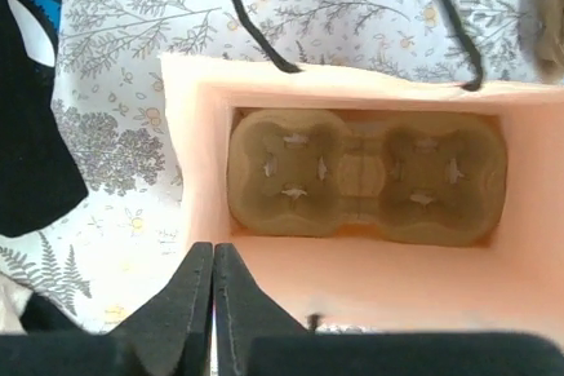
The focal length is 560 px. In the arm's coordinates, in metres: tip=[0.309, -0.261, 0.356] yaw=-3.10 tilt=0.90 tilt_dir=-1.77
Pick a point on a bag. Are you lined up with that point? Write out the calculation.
Bag: pixel (562, 277)
Going straight down, the gripper lands at: (107, 195)
Error right in the image ≈ 0.188 m
Error up in the image ≈ -0.030 m
Image right, in the arm's axes = (cos(yaw), sin(yaw)) = (cos(-3.10), sin(-3.10)) = (-0.999, -0.042)
Image up, in the arm's axes = (-sin(yaw), cos(yaw)) = (0.042, -0.999)
Move = error right · image right + error up · image up = 0.188 · (-0.999, -0.042) + (-0.030) · (0.042, -0.999) = (-0.189, 0.022) m
Target = tip + move = (0.309, -0.261) + (-0.189, 0.022) = (0.120, -0.239) m
Distance to move = √((-0.189)² + 0.022²) = 0.190 m
Lined up (within 0.02 m)? 0.190 ≥ 0.02, so no
